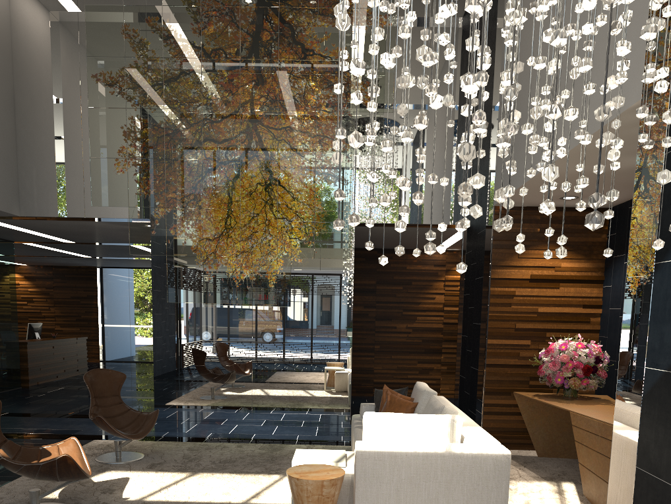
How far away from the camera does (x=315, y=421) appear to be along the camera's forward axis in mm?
7794

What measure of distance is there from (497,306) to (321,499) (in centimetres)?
386

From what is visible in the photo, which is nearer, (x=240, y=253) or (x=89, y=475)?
(x=89, y=475)

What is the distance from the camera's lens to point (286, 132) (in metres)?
7.28

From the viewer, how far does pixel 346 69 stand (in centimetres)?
218

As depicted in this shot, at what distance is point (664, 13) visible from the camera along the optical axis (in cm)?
186

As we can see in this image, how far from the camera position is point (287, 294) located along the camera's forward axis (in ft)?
26.2

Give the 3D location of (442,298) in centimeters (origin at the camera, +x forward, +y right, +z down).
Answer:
(1087, 202, 88)

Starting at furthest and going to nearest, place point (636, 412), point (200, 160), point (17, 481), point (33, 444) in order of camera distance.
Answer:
point (200, 160) > point (33, 444) > point (17, 481) > point (636, 412)

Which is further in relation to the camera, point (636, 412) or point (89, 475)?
point (89, 475)

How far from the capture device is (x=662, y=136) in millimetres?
3230

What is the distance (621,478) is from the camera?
3.14 meters

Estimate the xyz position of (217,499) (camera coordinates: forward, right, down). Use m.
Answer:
(4.40, -0.99, 2.01)

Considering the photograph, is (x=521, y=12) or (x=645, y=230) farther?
(x=645, y=230)

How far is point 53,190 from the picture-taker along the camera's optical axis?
819cm

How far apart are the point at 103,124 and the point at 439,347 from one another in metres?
6.71

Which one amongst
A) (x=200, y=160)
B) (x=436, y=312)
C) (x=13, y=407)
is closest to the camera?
(x=200, y=160)

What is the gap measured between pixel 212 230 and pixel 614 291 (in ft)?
15.3

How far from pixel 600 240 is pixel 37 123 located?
737 cm

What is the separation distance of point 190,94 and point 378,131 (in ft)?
8.07

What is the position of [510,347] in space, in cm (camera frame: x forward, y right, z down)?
(651, 202, 108)

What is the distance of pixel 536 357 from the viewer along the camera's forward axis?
651 cm

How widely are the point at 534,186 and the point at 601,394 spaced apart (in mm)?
2519
